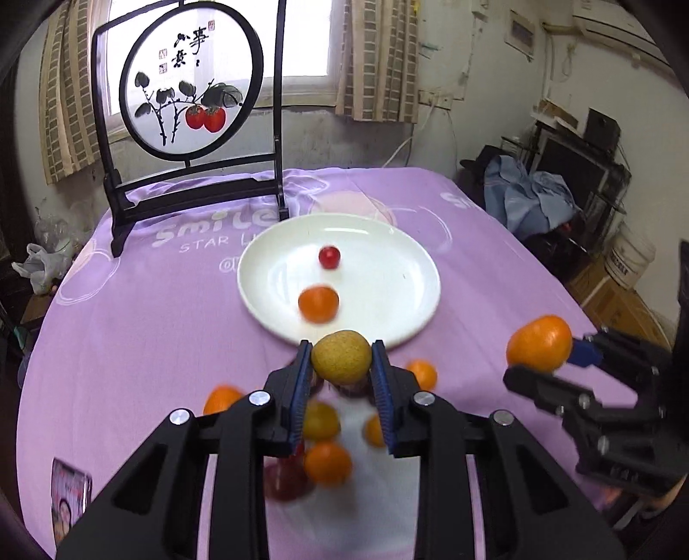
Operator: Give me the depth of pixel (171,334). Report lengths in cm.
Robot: 26.5 cm
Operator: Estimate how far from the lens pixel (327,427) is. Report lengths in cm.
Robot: 19.3 cm
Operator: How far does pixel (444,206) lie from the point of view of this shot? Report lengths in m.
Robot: 0.518 m
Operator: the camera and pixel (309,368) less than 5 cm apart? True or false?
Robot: false
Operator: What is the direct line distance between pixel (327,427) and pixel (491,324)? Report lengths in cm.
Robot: 25.0 cm
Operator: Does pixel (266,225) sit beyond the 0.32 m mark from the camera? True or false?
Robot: true
